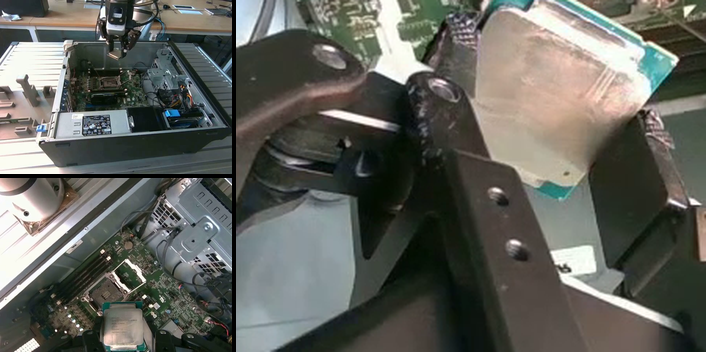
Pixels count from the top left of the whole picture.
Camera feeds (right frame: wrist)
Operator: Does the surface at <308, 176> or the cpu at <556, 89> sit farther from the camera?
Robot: the cpu at <556, 89>
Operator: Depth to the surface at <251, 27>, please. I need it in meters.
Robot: approx. 0.349 m
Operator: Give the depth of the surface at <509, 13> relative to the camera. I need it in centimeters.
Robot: approx. 13.2 cm
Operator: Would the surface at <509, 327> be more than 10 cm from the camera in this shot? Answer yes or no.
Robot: no
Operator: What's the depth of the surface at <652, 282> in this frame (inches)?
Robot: approx. 4.5 in
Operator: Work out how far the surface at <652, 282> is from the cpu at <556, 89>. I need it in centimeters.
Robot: approx. 5.1 cm
